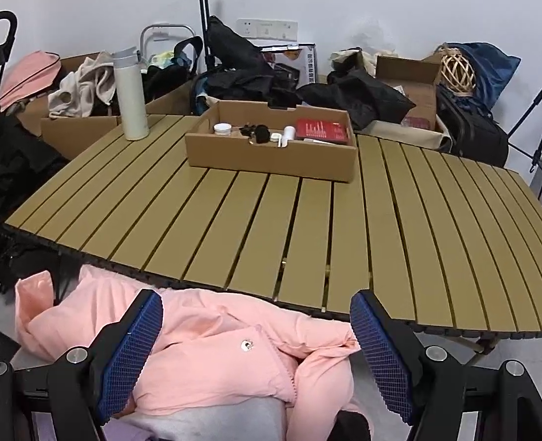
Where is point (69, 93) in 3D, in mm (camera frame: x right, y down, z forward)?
(-661, -415, 773)

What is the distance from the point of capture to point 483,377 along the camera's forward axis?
0.214 feet

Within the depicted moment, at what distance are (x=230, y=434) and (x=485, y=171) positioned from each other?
79.3cm

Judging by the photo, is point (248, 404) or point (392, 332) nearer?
point (392, 332)

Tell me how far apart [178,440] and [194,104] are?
0.899 m

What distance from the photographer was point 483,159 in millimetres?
812

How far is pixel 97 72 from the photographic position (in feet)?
2.510

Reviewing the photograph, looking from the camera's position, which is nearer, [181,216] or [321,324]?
[321,324]

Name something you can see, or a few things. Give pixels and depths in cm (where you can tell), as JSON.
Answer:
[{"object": "wicker ball", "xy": [458, 71], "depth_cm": 88.6}, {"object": "white tube", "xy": [288, 135]}, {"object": "shallow cardboard box", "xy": [272, 159], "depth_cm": 53.9}, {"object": "white jar", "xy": [223, 129]}, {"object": "slatted table", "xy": [311, 233], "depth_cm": 44.3}, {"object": "pink jacket", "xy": [223, 361], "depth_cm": 25.3}]

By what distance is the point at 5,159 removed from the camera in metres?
0.641

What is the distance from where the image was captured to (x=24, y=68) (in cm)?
98.6

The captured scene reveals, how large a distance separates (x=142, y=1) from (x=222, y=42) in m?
0.571

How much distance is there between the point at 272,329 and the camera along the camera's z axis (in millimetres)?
301

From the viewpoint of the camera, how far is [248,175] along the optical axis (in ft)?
1.821

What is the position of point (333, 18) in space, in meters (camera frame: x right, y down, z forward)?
(0.259, -0.796, 0.994)

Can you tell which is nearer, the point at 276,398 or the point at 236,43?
the point at 276,398

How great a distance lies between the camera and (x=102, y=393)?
61mm

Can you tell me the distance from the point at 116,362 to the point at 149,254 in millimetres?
346
